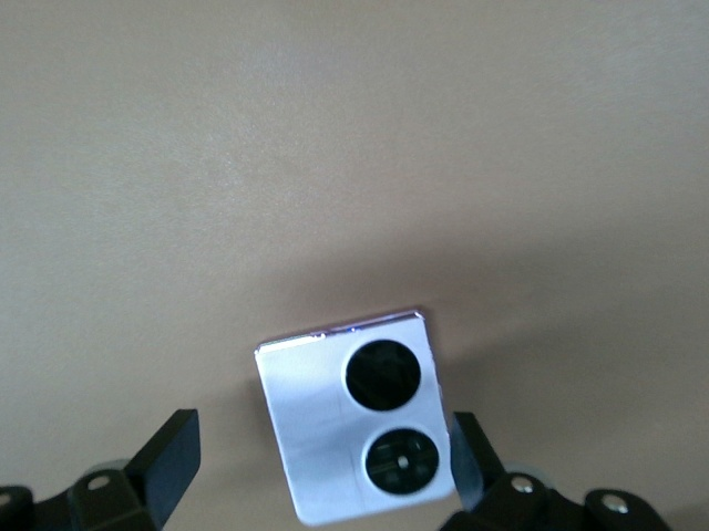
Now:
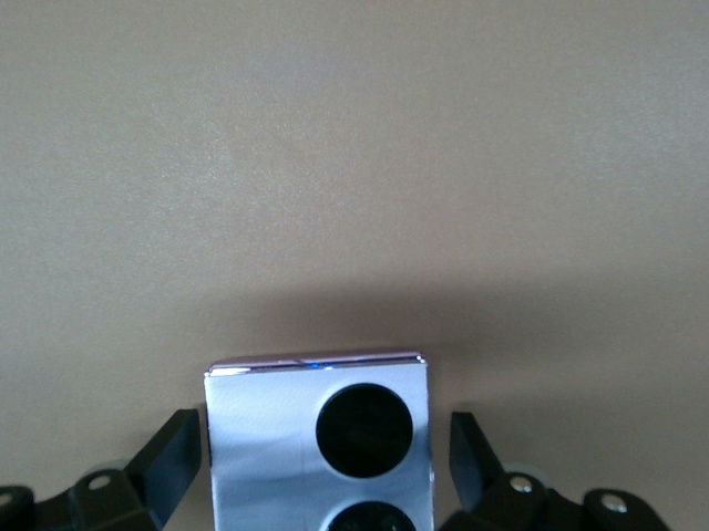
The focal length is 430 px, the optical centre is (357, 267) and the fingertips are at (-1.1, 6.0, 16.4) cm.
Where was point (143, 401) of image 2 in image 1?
[210, 381]
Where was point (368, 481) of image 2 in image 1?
[392, 413]
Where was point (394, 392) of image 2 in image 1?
[402, 343]
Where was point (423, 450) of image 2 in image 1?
[432, 385]
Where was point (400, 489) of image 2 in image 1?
[418, 416]
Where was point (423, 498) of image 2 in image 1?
[437, 421]
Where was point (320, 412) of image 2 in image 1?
[347, 367]
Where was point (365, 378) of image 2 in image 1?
[377, 336]
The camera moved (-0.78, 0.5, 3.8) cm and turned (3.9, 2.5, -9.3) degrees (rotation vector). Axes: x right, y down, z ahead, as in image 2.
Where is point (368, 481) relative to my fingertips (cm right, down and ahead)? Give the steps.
In image 1: (392, 413)
Lens distortion: small
Without the rotation = (392, 413) rotated by (-3.9, -2.5, 9.3) degrees = (347, 448)
Parallax in y = 448 - 481 = -33 px
Pixels from centre = 448 - 267 = 181 px
Depth = (focal length * move down - pixels from centre * move ahead) / parallax = (430 * 0.5 - 181 * 3.8) / (-33) = (215 - 687.8) / (-33) = -472.8 / (-33) = 14.3 cm
Right of the camera = (x - centre x) * depth / focal length = (368 - 357) * 14.3 / 430 = 0.4 cm
Down from the camera = (y - centre y) * depth / focal length = (481 - 267) * 14.3 / 430 = 7.1 cm
Offset = (right, down, depth) - fingertips = (0.4, 7.1, 14.3) - (-1.1, 6.0, 16.4) = (1.5, 1.1, -2.1) cm
Would closing now pinch that exact spot? maybe
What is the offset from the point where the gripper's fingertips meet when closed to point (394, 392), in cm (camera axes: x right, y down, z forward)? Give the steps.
In image 1: (402, 343)
Lens distortion: small
Without the rotation = (402, 343) rotated by (-3.9, -2.5, 9.3) degrees = (368, 378)
Parallax in x = 368 - 394 = -26 px
Pixels from centre = 368 - 357 = 11 px
Depth = (focal length * move right - pixels from centre * move ahead) / parallax = (430 * (-0.78) - 11 * 3.8) / (-26) = (-335.4 - 41.8) / (-26) = -377.2 / (-26) = 14.5 cm
Right of the camera = (x - centre x) * depth / focal length = (394 - 357) * 14.5 / 430 = 1.2 cm
Down from the camera = (y - centre y) * depth / focal length = (392 - 267) * 14.5 / 430 = 4.2 cm
Offset = (right, down, depth) - fingertips = (1.2, 4.2, 14.5) - (-1.1, 6.0, 16.4) = (2.3, -1.8, -1.9) cm
Would closing now pinch that exact spot? no
